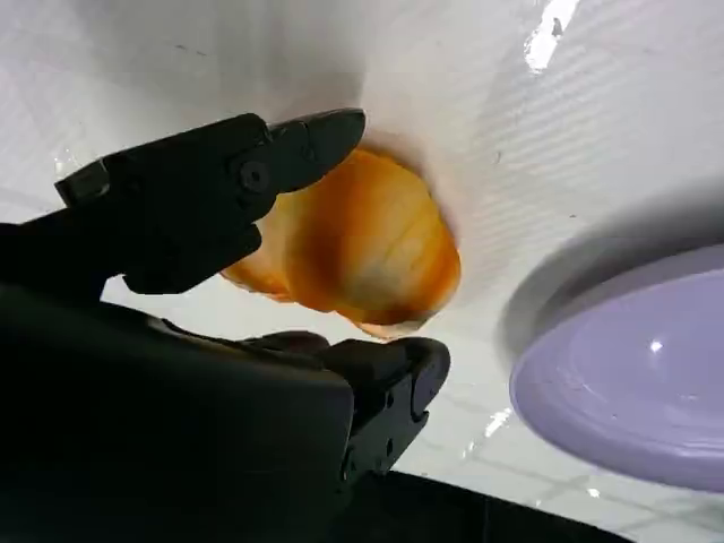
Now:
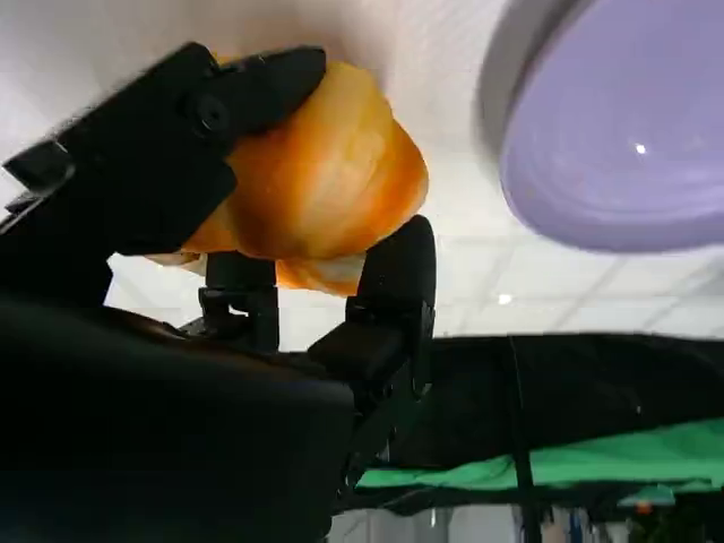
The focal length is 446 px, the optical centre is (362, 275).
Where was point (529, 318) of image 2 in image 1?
[508, 486]
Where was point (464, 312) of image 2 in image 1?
[448, 460]
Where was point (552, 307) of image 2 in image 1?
[533, 484]
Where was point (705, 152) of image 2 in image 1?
[696, 407]
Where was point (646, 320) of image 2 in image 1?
[624, 525]
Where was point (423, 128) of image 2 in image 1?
[455, 314]
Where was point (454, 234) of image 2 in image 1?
[457, 397]
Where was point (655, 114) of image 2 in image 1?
[656, 366]
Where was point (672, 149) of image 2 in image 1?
[667, 396]
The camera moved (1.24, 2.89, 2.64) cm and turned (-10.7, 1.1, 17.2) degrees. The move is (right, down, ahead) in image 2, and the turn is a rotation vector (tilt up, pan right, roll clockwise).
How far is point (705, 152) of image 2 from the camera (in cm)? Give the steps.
Match in image 1: (696, 407)
Lens distortion: small
With the camera's turn undone = (696, 407) rotated by (10.7, -1.1, -17.2) degrees = (689, 221)
Shift in y = 221 - 152 = 69 px
Pixels from centre = 221 - 275 = -54 px
Depth = (focal length * move down - pixels from centre * move ahead) / shift = (446 * 2.89 - (-54) * 2.64) / 69 = (1288.94 - (-142.56)) / 69 = 1431.5 / 69 = 20.7 cm
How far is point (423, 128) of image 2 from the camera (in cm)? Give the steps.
Match in image 1: (455, 314)
Lens distortion: small
With the camera's turn undone = (455, 314) rotated by (10.7, -1.1, -17.2) degrees = (442, 204)
Shift in y = 204 - 128 = 76 px
Pixels from centre = 204 - 275 = -71 px
Depth = (focal length * move down - pixels from centre * move ahead) / shift = (446 * 2.89 - (-71) * 2.64) / 76 = (1288.94 - (-187.44)) / 76 = 1476.38 / 76 = 19.4 cm
